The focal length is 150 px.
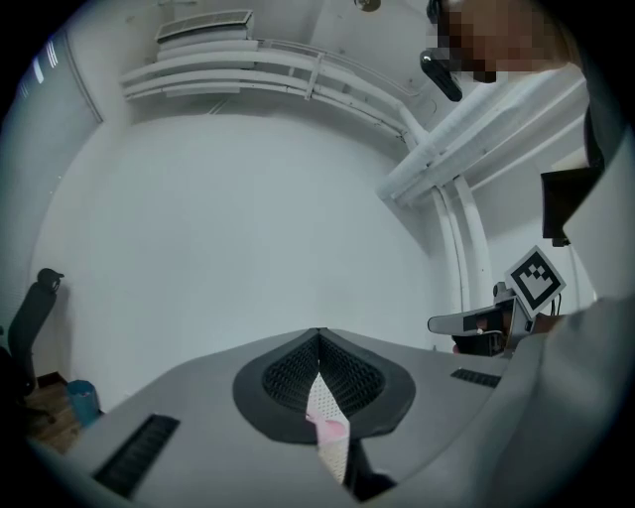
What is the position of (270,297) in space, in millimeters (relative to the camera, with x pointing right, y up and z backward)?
(-232, -208, -697)

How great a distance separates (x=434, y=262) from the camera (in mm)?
1110

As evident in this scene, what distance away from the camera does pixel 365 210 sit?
1.027m

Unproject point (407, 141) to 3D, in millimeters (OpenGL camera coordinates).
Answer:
(819, 1042, -1061)

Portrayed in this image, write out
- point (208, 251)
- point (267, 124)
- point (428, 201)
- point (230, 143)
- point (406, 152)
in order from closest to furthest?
point (208, 251) → point (230, 143) → point (267, 124) → point (428, 201) → point (406, 152)

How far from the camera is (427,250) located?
115.1cm

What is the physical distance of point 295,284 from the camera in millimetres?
749

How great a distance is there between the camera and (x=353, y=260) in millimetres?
887

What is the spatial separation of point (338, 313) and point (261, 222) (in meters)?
0.647

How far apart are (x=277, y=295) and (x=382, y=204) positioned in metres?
1.008

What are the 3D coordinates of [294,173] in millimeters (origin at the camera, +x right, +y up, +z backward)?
(-161, 550, -930)

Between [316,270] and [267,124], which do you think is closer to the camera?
[316,270]

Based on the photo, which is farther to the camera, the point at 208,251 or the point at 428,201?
the point at 428,201

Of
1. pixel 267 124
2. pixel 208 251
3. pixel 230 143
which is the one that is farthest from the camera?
pixel 267 124

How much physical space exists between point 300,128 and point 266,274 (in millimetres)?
1270

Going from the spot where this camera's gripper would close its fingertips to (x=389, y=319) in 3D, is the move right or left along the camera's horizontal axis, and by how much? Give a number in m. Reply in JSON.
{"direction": "right", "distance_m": 0.449}

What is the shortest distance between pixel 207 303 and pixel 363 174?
1390mm

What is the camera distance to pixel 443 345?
0.878m

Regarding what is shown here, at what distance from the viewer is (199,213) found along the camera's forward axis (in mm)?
685

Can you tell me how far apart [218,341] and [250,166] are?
3.376 ft

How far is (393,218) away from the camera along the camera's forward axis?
1.100 m

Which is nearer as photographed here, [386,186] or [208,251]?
[208,251]

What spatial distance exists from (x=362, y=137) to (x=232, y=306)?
6.147 ft

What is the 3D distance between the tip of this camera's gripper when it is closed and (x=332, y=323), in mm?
718

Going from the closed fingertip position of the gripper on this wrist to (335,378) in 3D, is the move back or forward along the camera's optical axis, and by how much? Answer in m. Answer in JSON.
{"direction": "back", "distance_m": 0.027}

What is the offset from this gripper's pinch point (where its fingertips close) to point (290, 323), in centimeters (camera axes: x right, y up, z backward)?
(-14.5, -28.8, -58.1)

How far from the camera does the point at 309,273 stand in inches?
30.92
